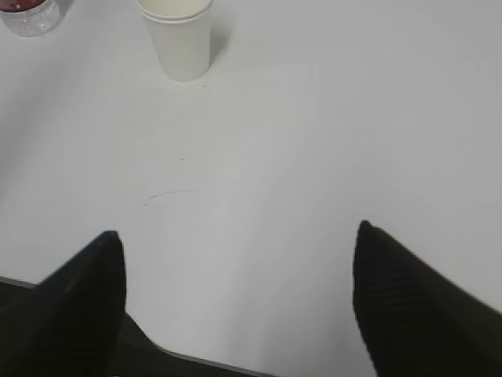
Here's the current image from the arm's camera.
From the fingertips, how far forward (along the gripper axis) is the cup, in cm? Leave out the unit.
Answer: 31.5
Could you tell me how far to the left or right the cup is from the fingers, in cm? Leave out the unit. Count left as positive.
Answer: 4.9
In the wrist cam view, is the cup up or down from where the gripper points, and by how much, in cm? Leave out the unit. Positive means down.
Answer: -2.5
